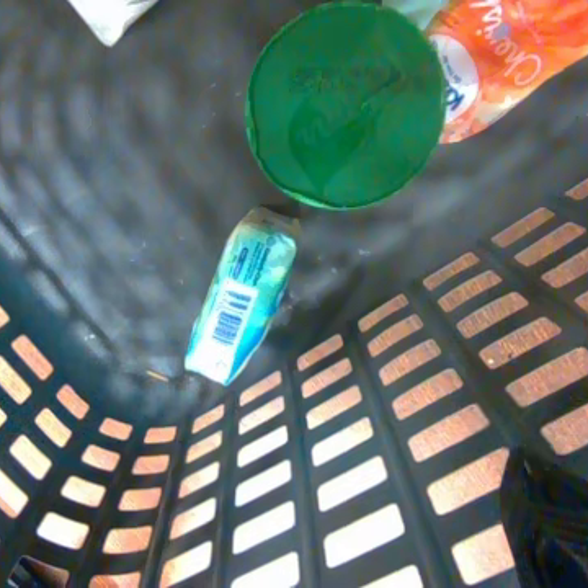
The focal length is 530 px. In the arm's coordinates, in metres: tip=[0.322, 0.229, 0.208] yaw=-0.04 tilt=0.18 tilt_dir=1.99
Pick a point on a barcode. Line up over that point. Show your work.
Barcode: at (240, 298)
Going straight down, the gripper lands at: (266, 280)
Offset right in the image ≈ -0.011 m
Offset up in the image ≈ -0.007 m
Image right, in the arm's axes = (cos(yaw), sin(yaw)) = (cos(-0.04), sin(-0.04)) = (0.999, -0.040)
Image up, in the arm's axes = (-sin(yaw), cos(yaw)) = (0.040, 0.999)
Move = offset right * image right + offset up * image up = -0.011 * (0.999, -0.040) + (-0.007) * (0.040, 0.999) = (-0.011, -0.007) m
Goal = tip + move = (0.322, 0.229) + (-0.011, -0.007) = (0.311, 0.222) m
Distance to move = sqrt((-0.011)^2 + (-0.007)^2) = 0.013 m
Lined up already (within 0.02 m)? 0.013 < 0.02, so yes
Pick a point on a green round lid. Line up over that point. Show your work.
Green round lid: at (347, 103)
Going straight down, the gripper lands at: (266, 280)
Offset right in the image ≈ 0.026 m
Offset up in the image ≈ 0.070 m
Image right, in the arm's axes = (cos(yaw), sin(yaw)) = (cos(-0.04), sin(-0.04)) = (0.999, -0.040)
Image up, in the arm's axes = (-sin(yaw), cos(yaw)) = (0.040, 0.999)
Move = offset right * image right + offset up * image up = 0.026 * (0.999, -0.040) + 0.070 * (0.040, 0.999) = (0.029, 0.069) m
Goal = tip + move = (0.322, 0.229) + (0.029, 0.069) = (0.351, 0.298) m
Distance to move = sqrt(0.029^2 + 0.069^2) = 0.075 m
Lined up already (within 0.02 m)? 0.075 >= 0.02, so no
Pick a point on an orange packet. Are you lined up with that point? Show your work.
Orange packet: at (520, 48)
Going straight down, the gripper lands at: (266, 280)
Offset right in the image ≈ 0.100 m
Offset up in the image ≈ 0.094 m
Image right, in the arm's axes = (cos(yaw), sin(yaw)) = (cos(-0.04), sin(-0.04)) = (0.999, -0.040)
Image up, in the arm's axes = (-sin(yaw), cos(yaw)) = (0.040, 0.999)
Move = offset right * image right + offset up * image up = 0.100 * (0.999, -0.040) + 0.094 * (0.040, 0.999) = (0.104, 0.090) m
Goal = tip + move = (0.322, 0.229) + (0.104, 0.090) = (0.426, 0.319) m
Distance to move = sqrt(0.104^2 + 0.090^2) = 0.138 m
Lined up (within 0.02 m)? 0.138 >= 0.02, so no
